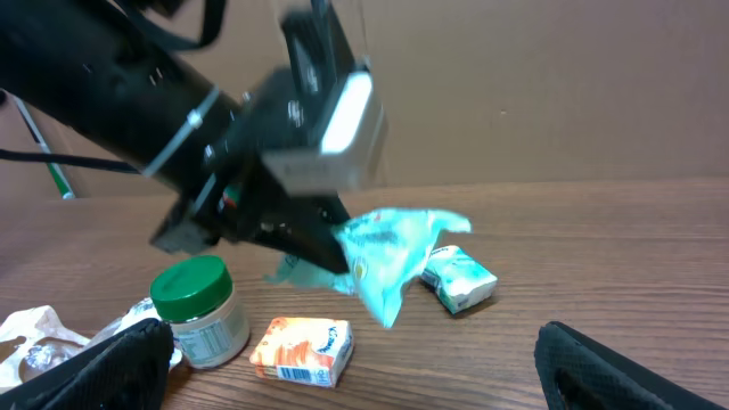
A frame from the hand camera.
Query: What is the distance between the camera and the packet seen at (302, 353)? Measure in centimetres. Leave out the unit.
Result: 30.6
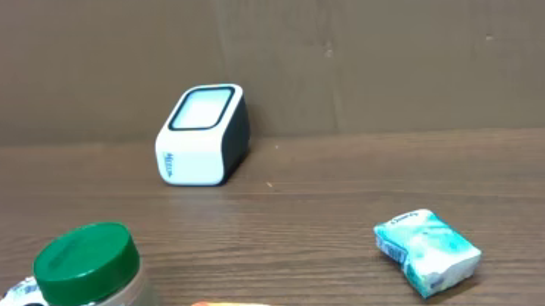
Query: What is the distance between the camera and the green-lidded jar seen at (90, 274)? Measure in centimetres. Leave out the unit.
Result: 30.4
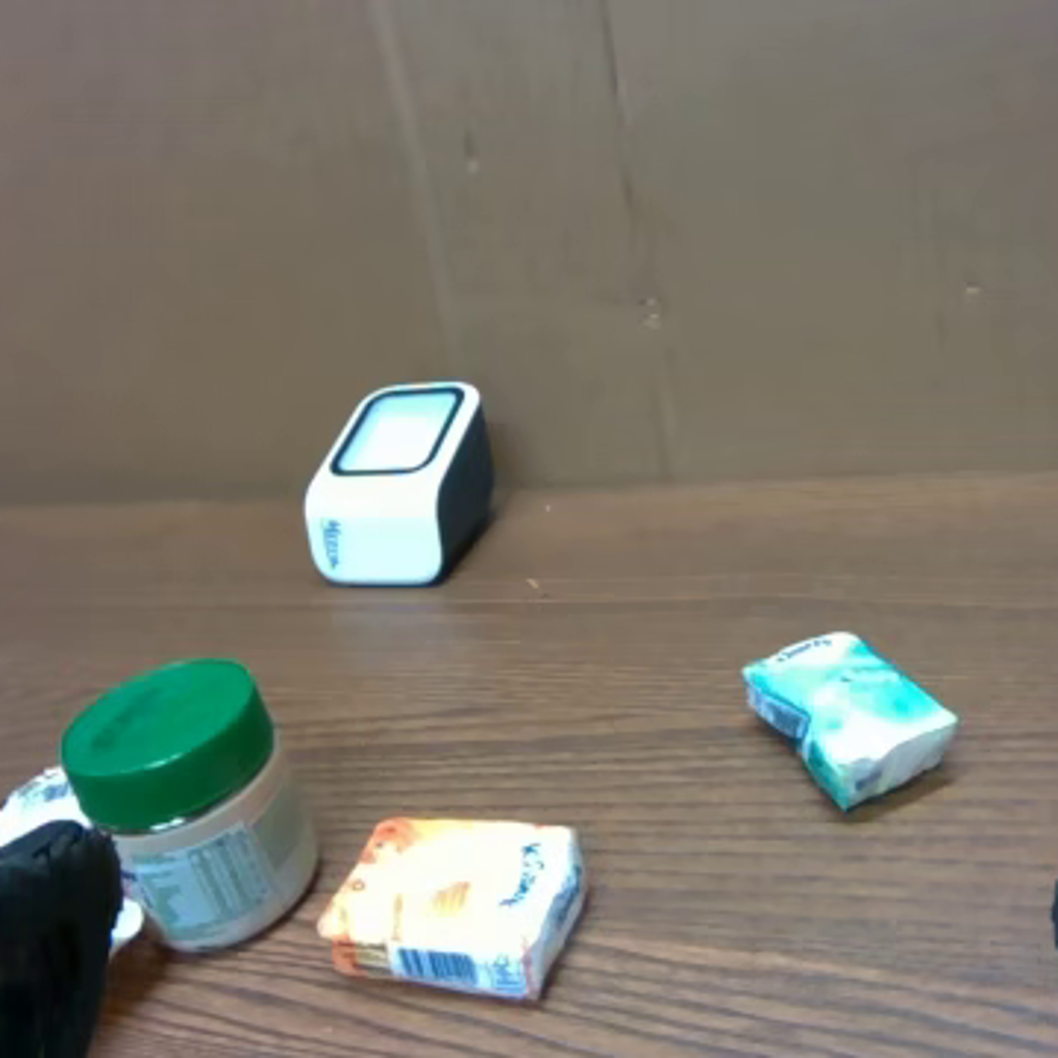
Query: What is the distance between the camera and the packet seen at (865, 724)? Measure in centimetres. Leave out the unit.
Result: 34.6
